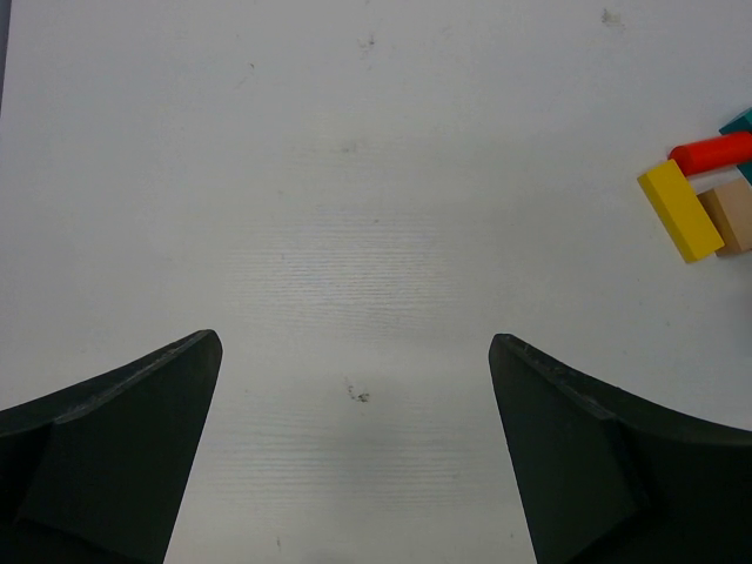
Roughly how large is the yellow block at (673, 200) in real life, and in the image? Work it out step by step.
True size ≈ 7.4 cm
Edges: (655, 168), (706, 255)
Apparent size = √((706 − 655)² + (255 − 168)²) = 101 px
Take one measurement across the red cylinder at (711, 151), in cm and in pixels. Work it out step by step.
True size ≈ 2.2 cm
Edges: (708, 138), (715, 168)
Apparent size = √((715 − 708)² + (168 − 138)²) = 31 px
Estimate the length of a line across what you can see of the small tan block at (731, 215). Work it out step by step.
True size ≈ 4.8 cm
Edges: (722, 186), (743, 250)
Apparent size = √((743 − 722)² + (250 − 186)²) = 67 px
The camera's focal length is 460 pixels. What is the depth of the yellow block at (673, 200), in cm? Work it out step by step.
Distance from the camera = focal length × true size / apparent size = 460 × 7.4 / 101 = 33.7 cm
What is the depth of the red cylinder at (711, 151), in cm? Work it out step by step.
Distance from the camera = focal length × true size / apparent size = 460 × 2.2 / 31 = 32.6 cm
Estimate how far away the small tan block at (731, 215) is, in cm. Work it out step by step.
Distance from the camera = focal length × true size / apparent size = 460 × 4.8 / 67 = 33.0 cm
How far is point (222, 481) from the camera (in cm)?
32.6
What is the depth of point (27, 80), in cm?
35.5
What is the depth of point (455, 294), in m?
0.340
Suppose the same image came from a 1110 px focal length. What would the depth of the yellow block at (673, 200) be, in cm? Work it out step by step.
Distance from the camera = focal length × true size / apparent size = 1110 × 7.4 / 101 = 81.3 cm
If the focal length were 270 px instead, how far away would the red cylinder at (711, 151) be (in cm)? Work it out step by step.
Distance from the camera = focal length × true size / apparent size = 270 × 2.2 / 31 = 19.2 cm
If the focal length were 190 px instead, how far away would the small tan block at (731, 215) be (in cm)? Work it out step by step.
Distance from the camera = focal length × true size / apparent size = 190 × 4.8 / 67 = 13.6 cm
